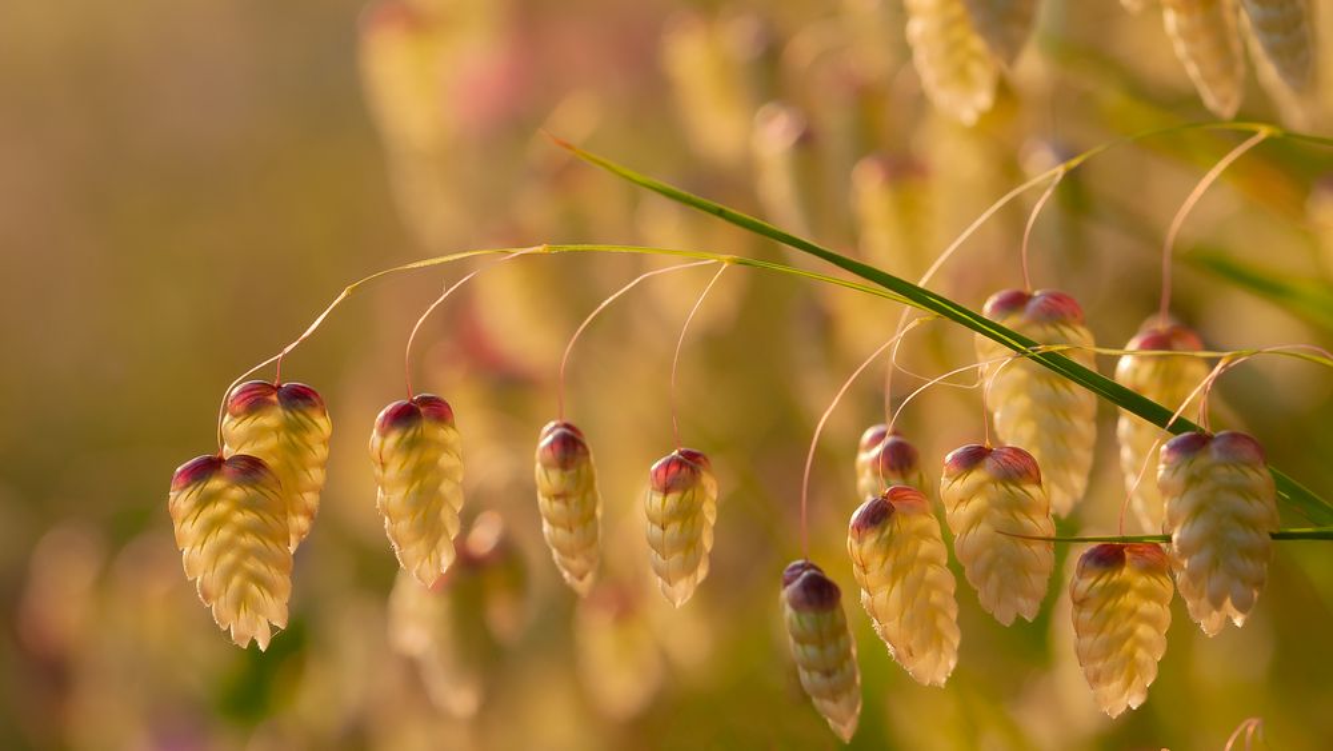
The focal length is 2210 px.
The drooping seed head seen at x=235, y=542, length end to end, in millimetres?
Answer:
15 millimetres
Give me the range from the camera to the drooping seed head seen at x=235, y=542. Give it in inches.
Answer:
7 inches
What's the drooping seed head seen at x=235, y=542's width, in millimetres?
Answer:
8 millimetres
